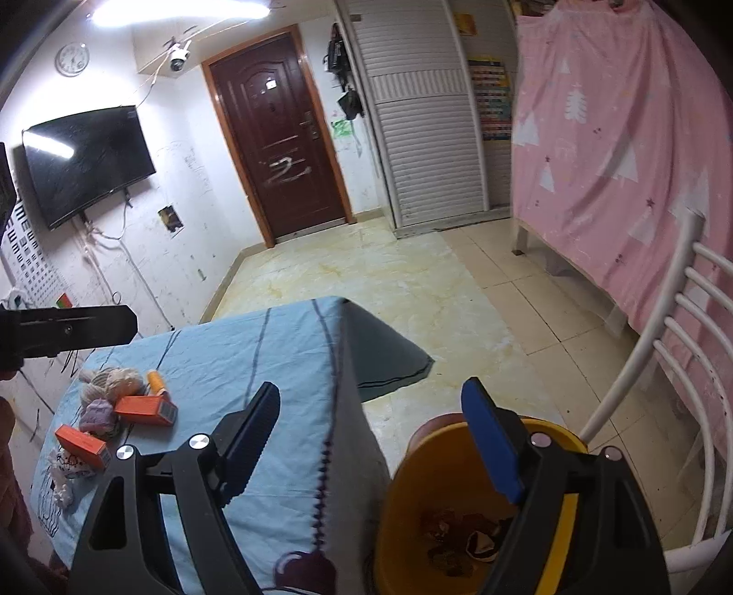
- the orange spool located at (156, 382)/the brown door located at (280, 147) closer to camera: the orange spool
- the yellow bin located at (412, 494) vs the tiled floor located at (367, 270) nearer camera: the yellow bin
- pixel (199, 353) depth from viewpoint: 0.29 metres
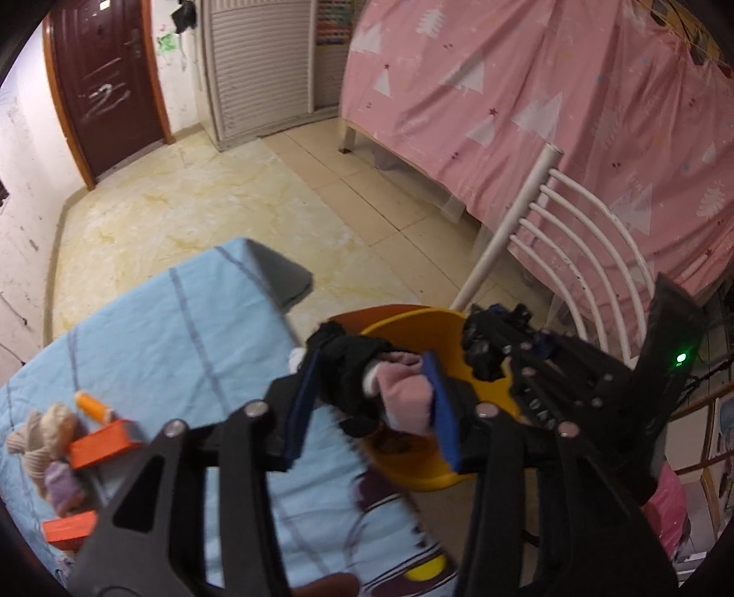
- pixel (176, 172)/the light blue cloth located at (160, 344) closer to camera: the light blue cloth located at (160, 344)
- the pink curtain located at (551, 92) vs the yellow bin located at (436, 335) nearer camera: the yellow bin
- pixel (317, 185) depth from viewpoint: 1.49 metres
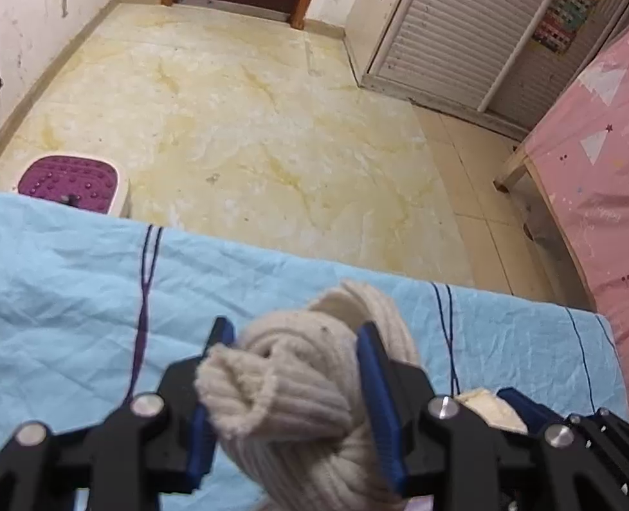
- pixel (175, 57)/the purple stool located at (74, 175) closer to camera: the purple stool located at (74, 175)
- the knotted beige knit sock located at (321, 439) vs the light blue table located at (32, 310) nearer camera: the knotted beige knit sock
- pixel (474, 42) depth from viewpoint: 1.74 metres
